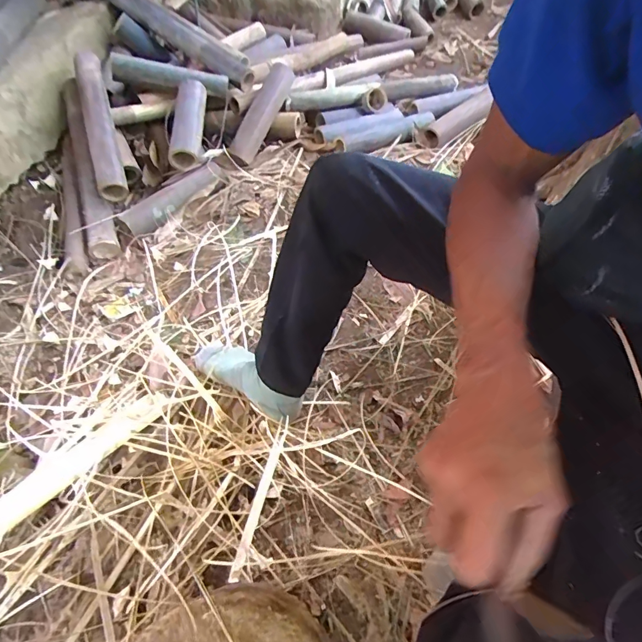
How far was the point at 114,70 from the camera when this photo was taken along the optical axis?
1.25 meters

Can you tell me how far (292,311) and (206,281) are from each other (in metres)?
0.45

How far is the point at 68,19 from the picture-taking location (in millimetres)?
1336

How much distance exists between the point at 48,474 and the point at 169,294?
47.4 cm

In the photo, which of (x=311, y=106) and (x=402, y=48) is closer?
(x=311, y=106)

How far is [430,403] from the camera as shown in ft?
2.79

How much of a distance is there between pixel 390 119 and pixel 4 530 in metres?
1.44

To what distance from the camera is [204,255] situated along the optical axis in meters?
1.07

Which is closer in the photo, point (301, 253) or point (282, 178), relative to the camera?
point (301, 253)

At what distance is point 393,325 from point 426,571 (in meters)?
0.47

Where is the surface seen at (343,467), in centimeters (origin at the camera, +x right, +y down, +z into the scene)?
(4.1, 26.9, 77.2)

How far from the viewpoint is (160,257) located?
1.09 metres

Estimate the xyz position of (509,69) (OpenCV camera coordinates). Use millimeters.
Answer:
(142, -189, 316)

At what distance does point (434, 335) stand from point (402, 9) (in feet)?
6.44

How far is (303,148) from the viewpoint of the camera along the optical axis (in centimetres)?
133.2

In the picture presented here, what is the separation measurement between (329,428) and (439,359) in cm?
28.4

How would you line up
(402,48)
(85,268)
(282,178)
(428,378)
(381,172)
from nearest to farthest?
1. (381,172)
2. (428,378)
3. (85,268)
4. (282,178)
5. (402,48)

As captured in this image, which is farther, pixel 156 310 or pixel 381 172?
pixel 156 310

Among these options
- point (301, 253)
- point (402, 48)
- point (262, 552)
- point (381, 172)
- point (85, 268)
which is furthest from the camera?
point (402, 48)

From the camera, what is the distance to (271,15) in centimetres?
175.5

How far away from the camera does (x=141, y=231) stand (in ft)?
3.64

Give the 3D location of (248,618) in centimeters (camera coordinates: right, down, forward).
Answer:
(-8.3, 33.9, 48.1)

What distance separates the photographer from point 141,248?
3.623 feet
